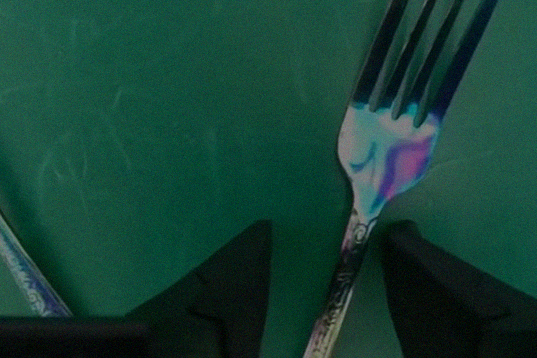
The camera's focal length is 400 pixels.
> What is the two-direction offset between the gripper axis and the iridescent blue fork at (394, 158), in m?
Right by 0.015 m, up by 0.025 m.
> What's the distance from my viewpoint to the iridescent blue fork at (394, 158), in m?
Approx. 0.096 m.
